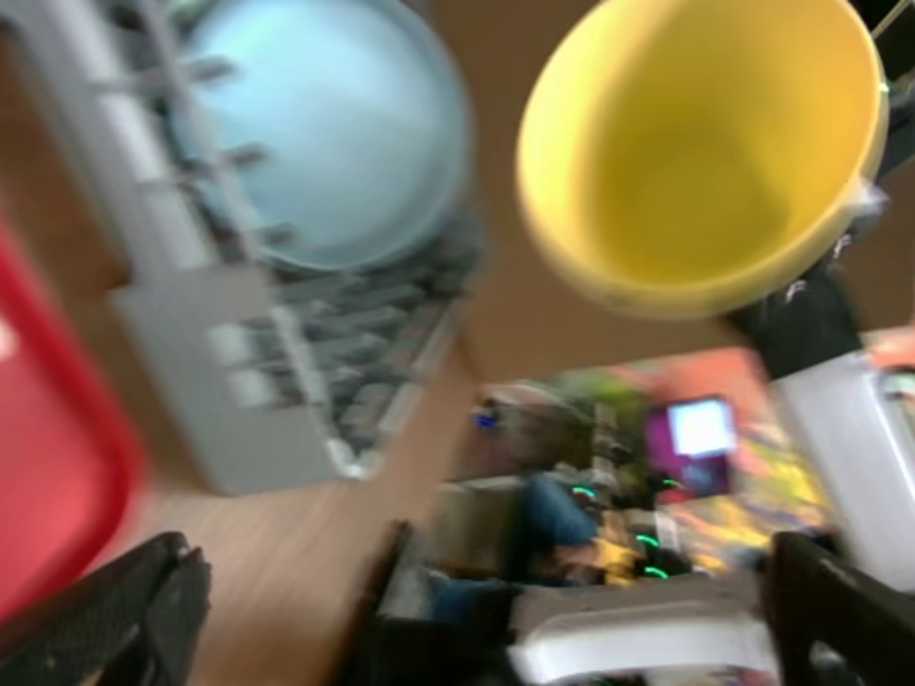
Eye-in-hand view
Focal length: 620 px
* **tool tip to the red serving tray at (x=6, y=448) along axis (cm):** 17.2
* **the red serving tray at (x=6, y=448) lateral displacement (cm; positive means left):** 22.9
